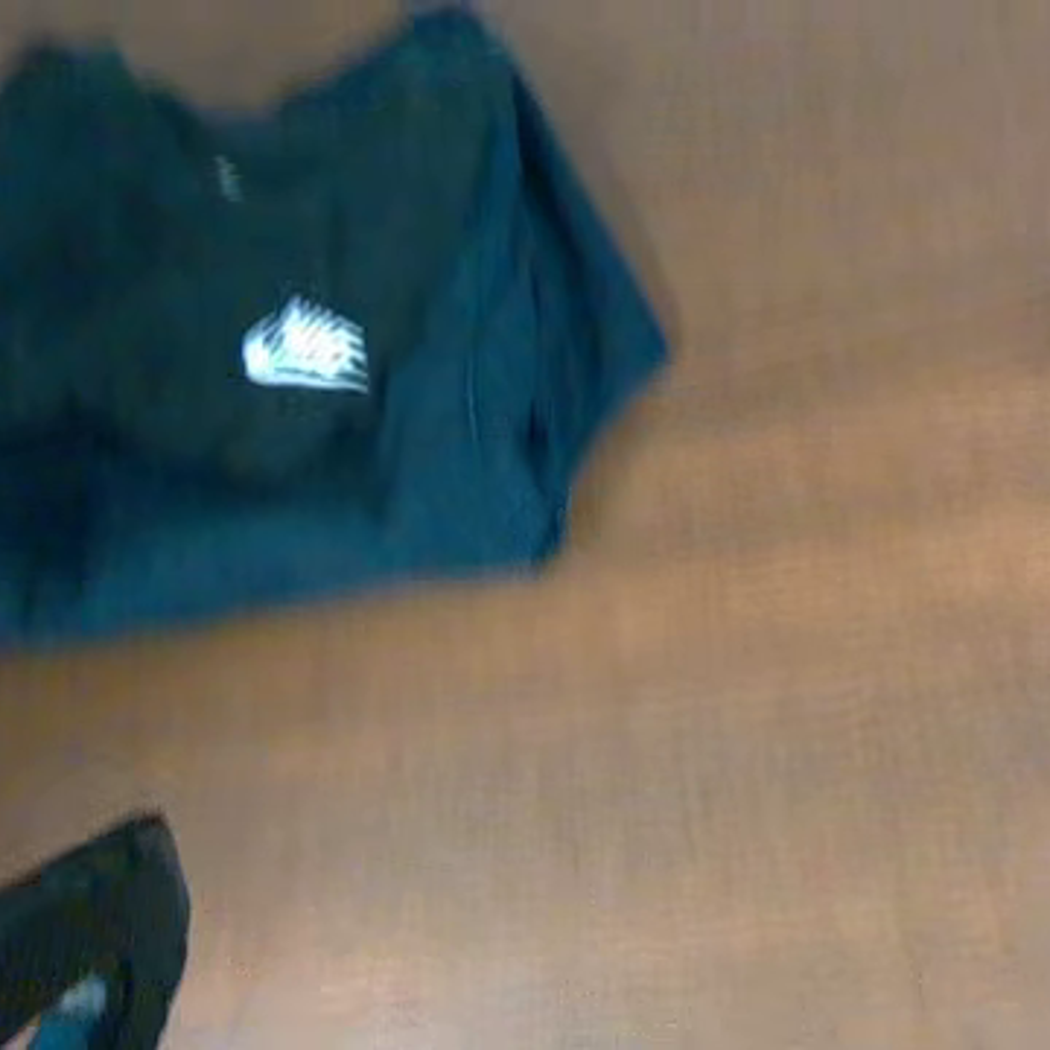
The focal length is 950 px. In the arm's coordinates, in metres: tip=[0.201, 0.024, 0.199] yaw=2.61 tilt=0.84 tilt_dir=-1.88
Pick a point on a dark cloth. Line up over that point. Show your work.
Dark cloth: pixel (138, 491)
Going straight down, the gripper lands at: (809, 875)
Offset right in the image: about -0.223 m
Offset up in the image: about 0.125 m
Image right, in the arm's axes = (cos(yaw), sin(yaw)) = (cos(2.61), sin(2.61)) = (-0.862, 0.507)
Image up, in the arm's axes = (-sin(yaw), cos(yaw)) = (-0.507, -0.862)
Move = offset right * image right + offset up * image up = -0.223 * (-0.862, 0.507) + 0.125 * (-0.507, -0.862) = (0.129, -0.221) m
New position = tip + move = (0.201, 0.024) + (0.129, -0.221) = (0.330, -0.197) m
Length of the move = sqrt(0.129^2 + (-0.221)^2) = 0.256 m
Already lined up (within 0.02 m)? 0.256 >= 0.02, so no
